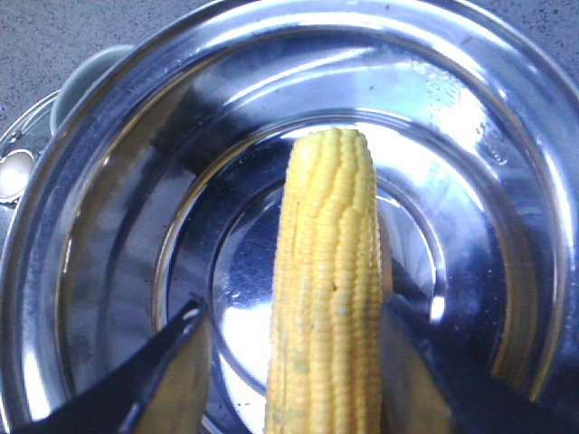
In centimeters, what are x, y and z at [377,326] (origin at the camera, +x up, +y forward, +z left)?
(-3.2, 11.8, -2.2)

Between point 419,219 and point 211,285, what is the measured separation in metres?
0.11

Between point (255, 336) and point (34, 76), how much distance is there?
35.6 centimetres

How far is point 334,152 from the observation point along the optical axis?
0.438 ft

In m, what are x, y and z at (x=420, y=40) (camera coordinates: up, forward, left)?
(0.064, 0.171, -0.049)

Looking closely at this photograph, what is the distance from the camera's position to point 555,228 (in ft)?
0.48

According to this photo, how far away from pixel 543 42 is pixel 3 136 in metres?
0.44

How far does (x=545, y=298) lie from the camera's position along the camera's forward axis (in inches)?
5.86

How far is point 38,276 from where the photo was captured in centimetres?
18.9

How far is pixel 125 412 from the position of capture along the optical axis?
0.223ft

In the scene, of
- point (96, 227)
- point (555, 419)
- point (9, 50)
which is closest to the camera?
point (555, 419)

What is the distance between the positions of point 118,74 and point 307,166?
0.12m

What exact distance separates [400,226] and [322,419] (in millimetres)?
126

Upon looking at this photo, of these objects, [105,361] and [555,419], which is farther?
[105,361]

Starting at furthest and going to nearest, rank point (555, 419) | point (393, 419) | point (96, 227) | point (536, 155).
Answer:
point (96, 227)
point (536, 155)
point (393, 419)
point (555, 419)

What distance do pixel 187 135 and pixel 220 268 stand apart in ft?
0.24

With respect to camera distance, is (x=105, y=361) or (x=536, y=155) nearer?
(x=536, y=155)

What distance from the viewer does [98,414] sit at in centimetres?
6.8

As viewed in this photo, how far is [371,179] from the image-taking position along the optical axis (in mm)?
135

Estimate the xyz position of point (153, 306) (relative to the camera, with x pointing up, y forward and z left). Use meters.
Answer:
(-0.051, 0.231, 0.073)

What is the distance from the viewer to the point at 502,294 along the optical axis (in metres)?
0.17

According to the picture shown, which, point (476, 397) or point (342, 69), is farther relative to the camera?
point (342, 69)

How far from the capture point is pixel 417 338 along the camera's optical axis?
88 mm
